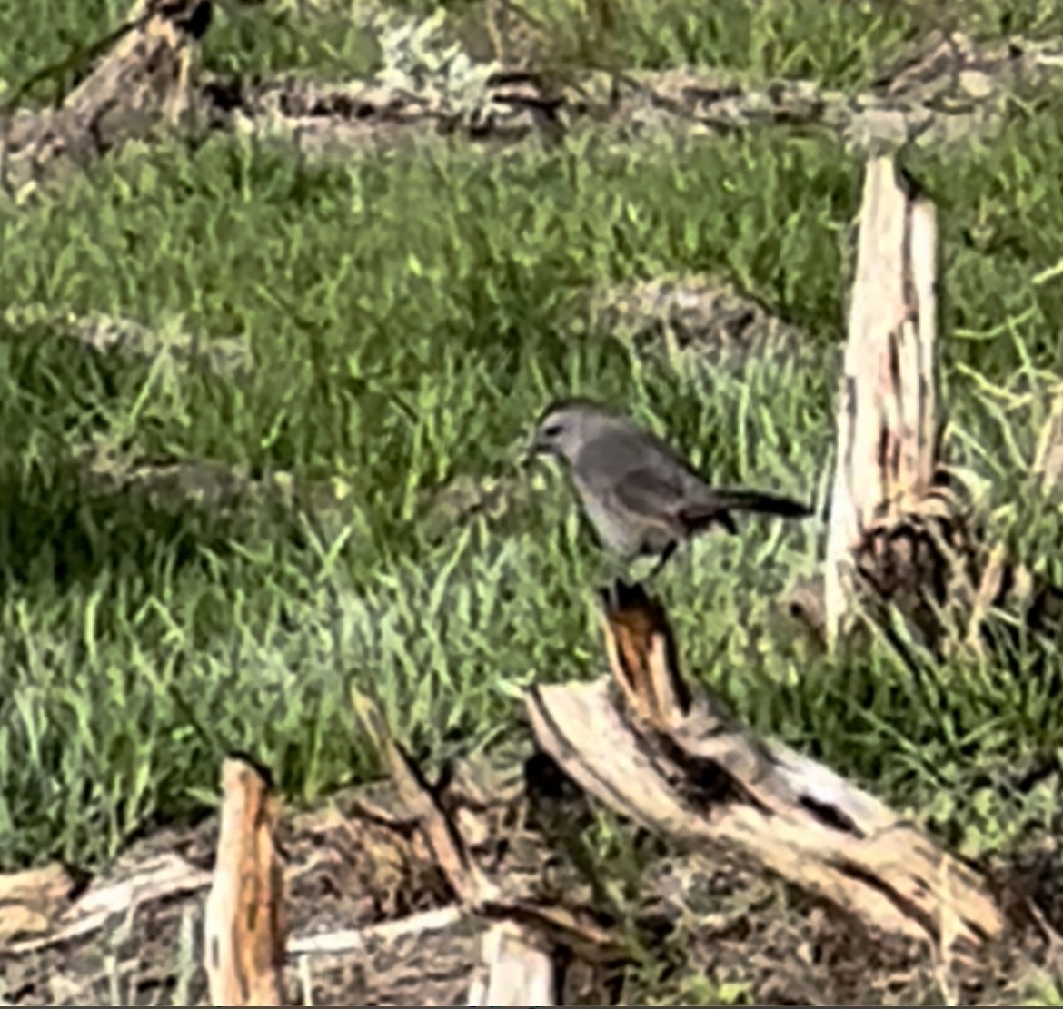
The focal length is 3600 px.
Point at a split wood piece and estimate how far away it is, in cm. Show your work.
Pixel: (885, 378)
Opposite edges: (833, 641), (893, 166)
Size in pixels = √((893 − 833)² + (641 − 166)²) = 479 px
Physical size ≈ 36.0 cm
Distance from the camera = focal length × physical size / size in pixels = 3600 × 36.0 / 479 = 270.6 cm
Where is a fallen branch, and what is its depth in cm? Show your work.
Pixel: (749, 793)
Opposite edges: (544, 687), (999, 937)
Size in pixels = √((999 − 544)² + (937 − 687)²) = 519 px
Physical size ≈ 37.1 cm
Distance from the camera = focal length × physical size / size in pixels = 3600 × 37.1 / 519 = 257.3 cm
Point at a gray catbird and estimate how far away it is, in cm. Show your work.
Pixel: (640, 482)
Opposite edges: (536, 431), (806, 516)
Size in pixels = √((806 − 536)² + (516 − 431)²) = 283 px
Physical size ≈ 20.8 cm
Distance from the camera = focal length × physical size / size in pixels = 3600 × 20.8 / 283 = 264.6 cm
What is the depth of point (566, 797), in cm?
257.6
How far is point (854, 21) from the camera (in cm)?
285.1
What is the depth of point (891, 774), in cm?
259.0
